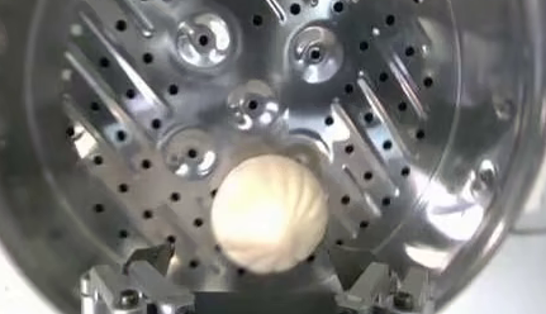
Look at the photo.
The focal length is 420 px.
Q1. Which of point 18,284 and point 422,38 is at the greater distance from the camera? Format: JSON
A1. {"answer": "point 18,284"}

Q2. dist point 273,256 to point 422,38 in mm? Format: JSON
A2. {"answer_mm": 170}

Q3. How far is it from point 44,53 over to point 425,198 in mm? Format: JSON
A3. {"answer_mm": 267}

Q4. Compute the depth of point 273,256 in camera coordinates. (Unit: mm) Format: JSON
A4. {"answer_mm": 258}

Q5. How far away from the viewer does point 319,232 sit in mm? Format: JSON
A5. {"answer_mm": 269}

Q6. Roughly how much farther back than point 76,142 is point 425,198 in mm? Format: JSON
A6. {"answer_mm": 41}

